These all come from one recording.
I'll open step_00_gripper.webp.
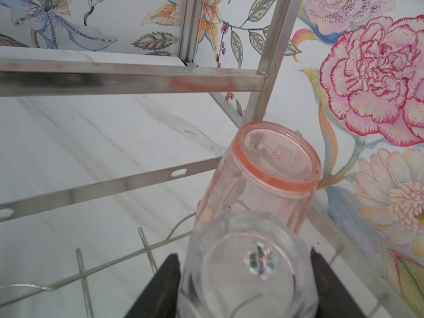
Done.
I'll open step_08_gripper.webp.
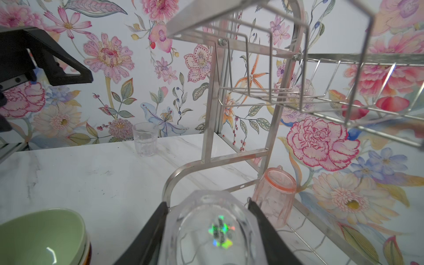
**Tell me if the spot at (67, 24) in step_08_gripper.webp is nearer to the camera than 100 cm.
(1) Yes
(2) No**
(1)

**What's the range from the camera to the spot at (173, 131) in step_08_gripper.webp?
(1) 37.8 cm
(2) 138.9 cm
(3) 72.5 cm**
(3)

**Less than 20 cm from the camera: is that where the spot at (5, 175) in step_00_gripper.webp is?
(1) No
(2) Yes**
(1)

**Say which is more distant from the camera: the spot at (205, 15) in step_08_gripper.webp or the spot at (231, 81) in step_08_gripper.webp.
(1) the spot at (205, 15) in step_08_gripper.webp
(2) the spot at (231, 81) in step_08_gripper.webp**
(2)

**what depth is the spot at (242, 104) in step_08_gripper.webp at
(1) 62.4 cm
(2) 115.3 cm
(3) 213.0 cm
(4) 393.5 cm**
(1)

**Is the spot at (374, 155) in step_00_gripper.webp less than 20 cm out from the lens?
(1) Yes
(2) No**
(2)

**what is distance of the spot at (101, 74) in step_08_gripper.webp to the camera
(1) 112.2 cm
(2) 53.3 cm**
(2)

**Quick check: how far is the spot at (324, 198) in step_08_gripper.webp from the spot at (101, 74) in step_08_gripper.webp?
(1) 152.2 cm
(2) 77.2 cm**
(2)

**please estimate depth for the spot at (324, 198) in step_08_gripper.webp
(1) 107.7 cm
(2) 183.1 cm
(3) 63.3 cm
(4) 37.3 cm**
(4)

